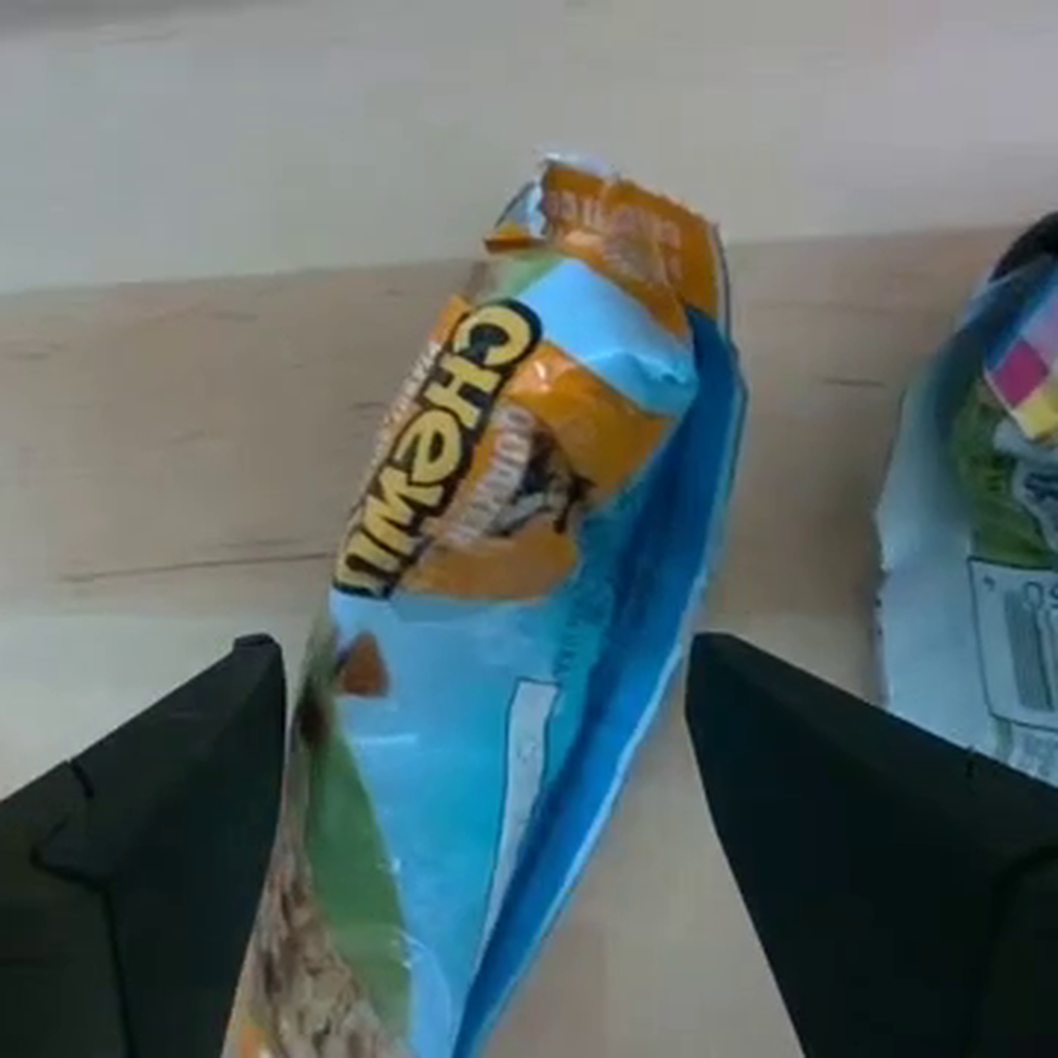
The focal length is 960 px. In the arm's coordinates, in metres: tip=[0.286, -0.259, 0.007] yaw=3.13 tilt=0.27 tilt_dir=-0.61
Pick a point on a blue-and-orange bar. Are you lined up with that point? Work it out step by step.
Blue-and-orange bar: at (509, 559)
Going straight down, the gripper lands at: (507, 687)
Offset right in the image ≈ 0.001 m
Offset up in the image ≈ 0.017 m
Image right, in the arm's axes = (cos(yaw), sin(yaw)) = (cos(3.13), sin(3.13)) = (-1.000, 0.012)
Image up, in the arm's axes = (-sin(yaw), cos(yaw)) = (-0.012, -1.000)
Move = offset right · image right + offset up · image up = 0.001 · (-1.000, 0.012) + 0.017 · (-0.012, -1.000) = (-0.001, -0.017) m
New position = tip + move = (0.286, -0.259) + (-0.001, -0.017) = (0.285, -0.276) m
Length of the move = √((-0.001)² + (-0.017)²) = 0.017 m
Lined up (within 0.02 m)? 0.017 < 0.02, so yes
